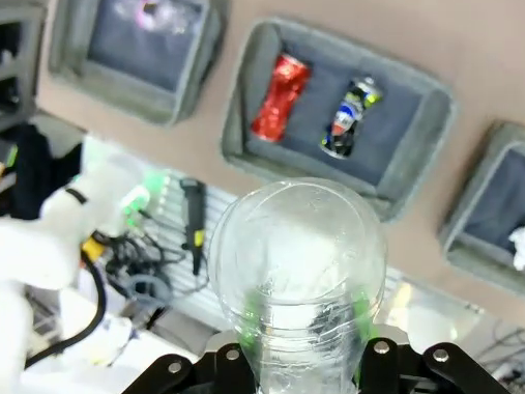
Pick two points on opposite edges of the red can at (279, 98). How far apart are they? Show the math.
Actual size ~ 12.3 cm
Edge pixels: (262, 138), (297, 59)
Size in pixels = sqrt((297 - 262)**2 + (138 - 59)**2) = 86 px
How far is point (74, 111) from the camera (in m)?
0.66
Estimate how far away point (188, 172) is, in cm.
66.1
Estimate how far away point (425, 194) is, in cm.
57.6
